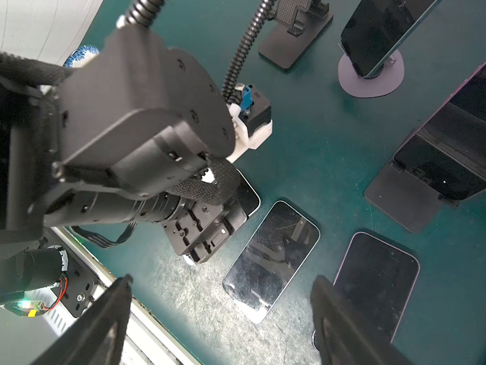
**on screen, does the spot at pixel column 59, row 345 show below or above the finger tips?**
Below

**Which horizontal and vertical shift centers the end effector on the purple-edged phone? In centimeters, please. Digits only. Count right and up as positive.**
[+20.6, +2.8]

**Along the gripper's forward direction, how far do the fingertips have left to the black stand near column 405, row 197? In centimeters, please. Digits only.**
16.8

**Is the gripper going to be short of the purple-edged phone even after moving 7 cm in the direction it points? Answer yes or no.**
Yes

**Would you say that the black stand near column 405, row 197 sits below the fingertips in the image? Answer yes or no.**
No

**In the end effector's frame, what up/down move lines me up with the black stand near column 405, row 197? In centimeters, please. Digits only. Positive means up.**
-8.2

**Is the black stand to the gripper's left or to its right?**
right

